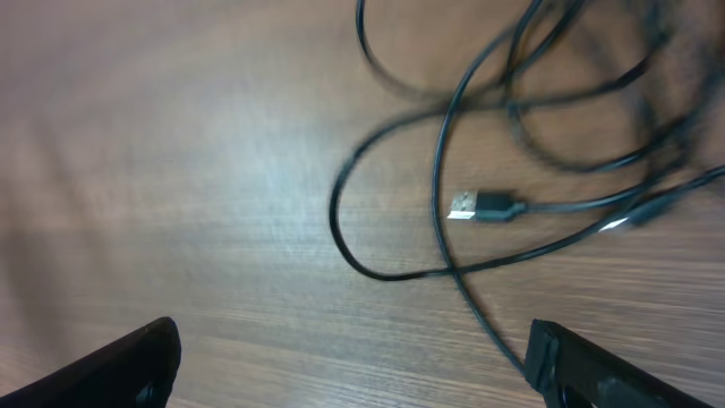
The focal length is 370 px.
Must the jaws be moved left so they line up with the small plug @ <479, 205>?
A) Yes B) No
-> B)
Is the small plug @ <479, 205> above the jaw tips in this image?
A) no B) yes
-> B)
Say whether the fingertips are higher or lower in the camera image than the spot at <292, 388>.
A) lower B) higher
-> B)
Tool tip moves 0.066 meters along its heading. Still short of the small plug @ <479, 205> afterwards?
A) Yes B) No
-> A)
